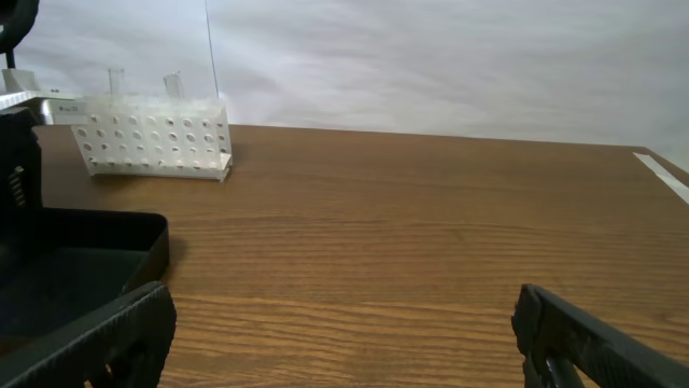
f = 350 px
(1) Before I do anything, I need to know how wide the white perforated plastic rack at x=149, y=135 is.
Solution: About 9.9 centimeters across.
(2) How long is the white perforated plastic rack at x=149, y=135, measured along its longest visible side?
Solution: It's about 18.6 centimeters long.
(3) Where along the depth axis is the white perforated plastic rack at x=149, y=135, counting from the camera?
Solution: Roughly 43.4 centimeters from the viewpoint.
